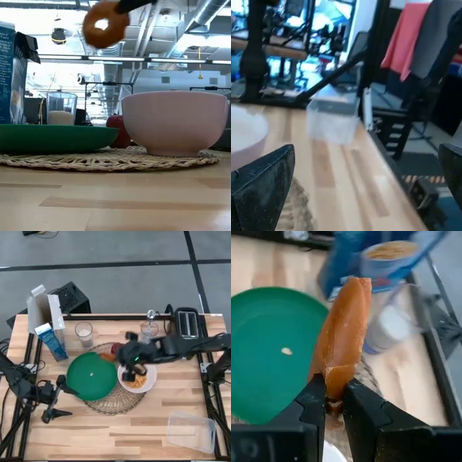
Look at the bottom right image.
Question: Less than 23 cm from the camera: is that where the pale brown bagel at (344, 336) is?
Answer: Yes.

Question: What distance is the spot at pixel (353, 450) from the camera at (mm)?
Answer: 84 mm.

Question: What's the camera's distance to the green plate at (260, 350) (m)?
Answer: 0.36 m.

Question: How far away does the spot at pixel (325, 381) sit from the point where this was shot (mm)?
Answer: 94 mm.

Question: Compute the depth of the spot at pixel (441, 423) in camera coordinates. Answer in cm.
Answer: 46 cm.

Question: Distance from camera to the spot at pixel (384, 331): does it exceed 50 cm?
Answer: No.

